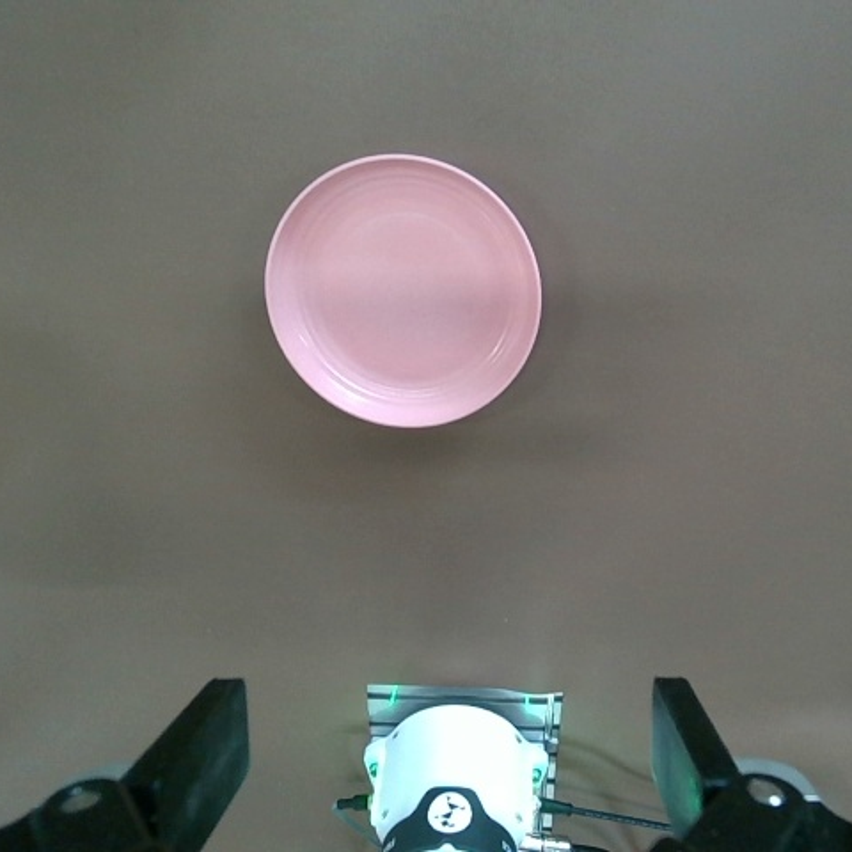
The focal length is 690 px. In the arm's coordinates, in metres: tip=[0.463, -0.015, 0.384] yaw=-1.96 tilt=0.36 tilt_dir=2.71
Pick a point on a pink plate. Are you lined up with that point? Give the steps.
Pink plate: pixel (405, 279)
Going straight down, the gripper lands at: (487, 291)
Error right in the image ≈ -0.061 m
Error up in the image ≈ 0.009 m
Image right, in the arm's axes = (cos(yaw), sin(yaw)) = (cos(-1.96), sin(-1.96)) = (-0.379, -0.925)
Image up, in the arm's axes = (-sin(yaw), cos(yaw)) = (0.925, -0.379)
Move = error right × image right + error up × image up = -0.061 × (-0.379, -0.925) + 0.009 × (0.925, -0.379) = (0.031, 0.053) m
Goal = tip + move = (0.463, -0.015) + (0.031, 0.053) = (0.494, 0.038) m
Distance to move = √(0.031² + 0.053²) = 0.061 m
Lined up (within 0.02 m)? 0.061 ≥ 0.02, so no
